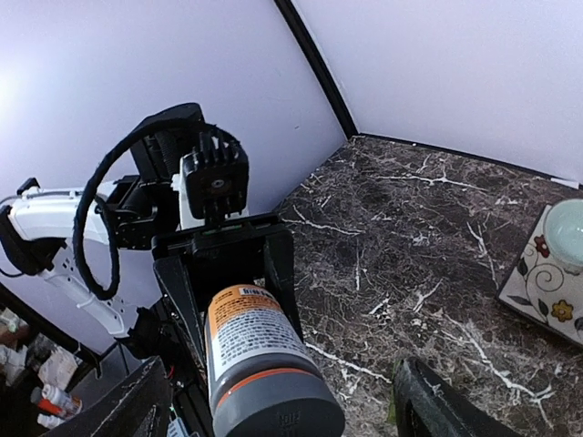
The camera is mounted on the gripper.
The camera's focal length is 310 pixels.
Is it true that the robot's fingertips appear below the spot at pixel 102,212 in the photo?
yes
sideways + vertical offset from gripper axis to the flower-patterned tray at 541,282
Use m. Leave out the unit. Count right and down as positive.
(0.367, 0.137)
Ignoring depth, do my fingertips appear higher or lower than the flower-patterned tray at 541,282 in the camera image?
lower
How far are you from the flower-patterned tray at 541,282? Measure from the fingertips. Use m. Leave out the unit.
0.440
